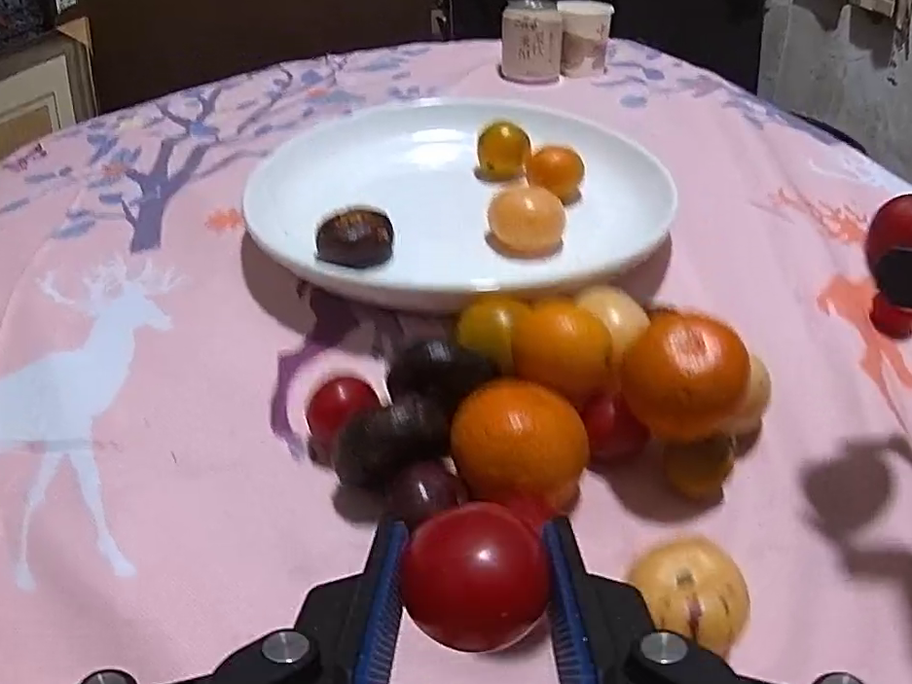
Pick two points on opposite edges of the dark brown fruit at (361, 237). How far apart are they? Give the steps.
Actual size ~ 4.0 cm
Edges: (316, 237), (393, 237)
Size in pixels = 393 - 316 = 77 px
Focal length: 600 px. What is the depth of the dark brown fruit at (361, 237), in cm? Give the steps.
Depth = focal length * actual size / size in pixels = 600 * 4.0 / 77 = 31.2 cm
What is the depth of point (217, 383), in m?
0.26
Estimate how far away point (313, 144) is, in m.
0.38
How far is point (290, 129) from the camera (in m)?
0.49
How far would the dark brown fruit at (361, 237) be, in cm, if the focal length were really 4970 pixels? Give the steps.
Depth = focal length * actual size / size in pixels = 4970 * 4.0 / 77 = 258.2 cm
